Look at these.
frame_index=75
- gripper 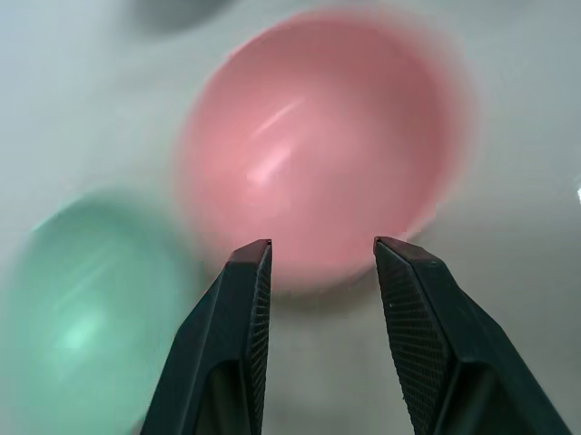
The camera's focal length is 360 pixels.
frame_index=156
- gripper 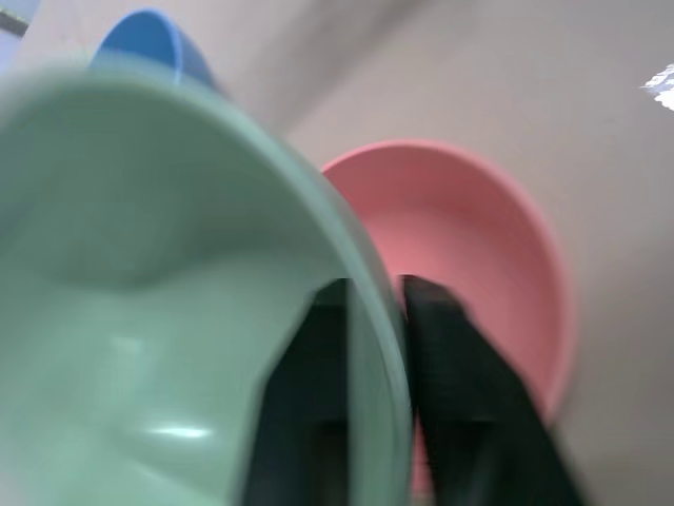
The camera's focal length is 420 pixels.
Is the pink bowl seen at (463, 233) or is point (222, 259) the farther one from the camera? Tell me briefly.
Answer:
The pink bowl seen at (463, 233).
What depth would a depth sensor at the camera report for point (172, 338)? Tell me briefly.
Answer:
Somewhere near 0.140 m.
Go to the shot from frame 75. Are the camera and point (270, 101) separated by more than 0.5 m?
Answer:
No
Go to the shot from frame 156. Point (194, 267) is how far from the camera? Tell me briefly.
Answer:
About 0.131 m.
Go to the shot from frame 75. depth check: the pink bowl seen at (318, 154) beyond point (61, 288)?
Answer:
No
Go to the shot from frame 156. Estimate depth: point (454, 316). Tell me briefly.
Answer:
Looks like 0.071 m.
